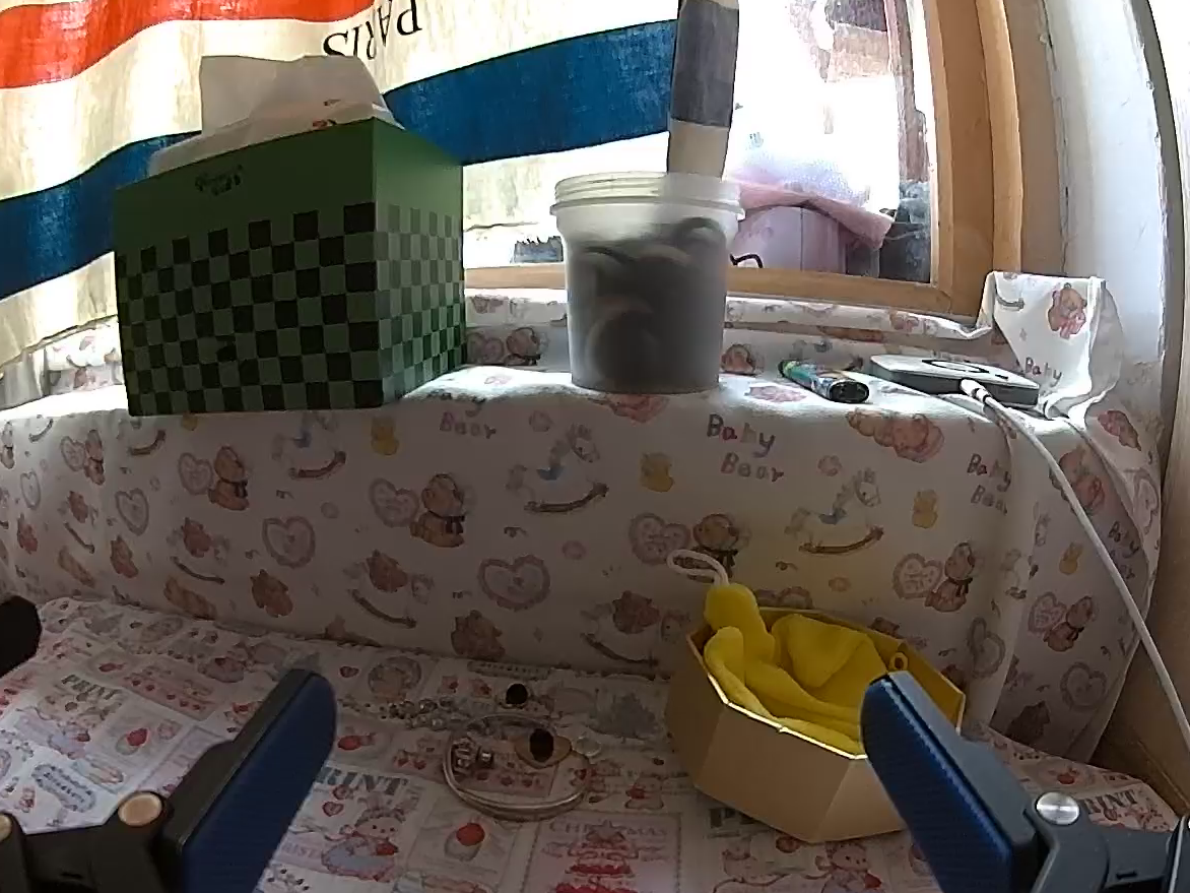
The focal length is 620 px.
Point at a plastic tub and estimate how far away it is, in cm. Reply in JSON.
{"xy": [647, 242], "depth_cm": 26.7}
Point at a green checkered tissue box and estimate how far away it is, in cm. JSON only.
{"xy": [298, 269], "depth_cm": 24.4}
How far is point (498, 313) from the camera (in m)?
0.377
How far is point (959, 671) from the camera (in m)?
0.297
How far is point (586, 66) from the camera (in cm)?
26.8
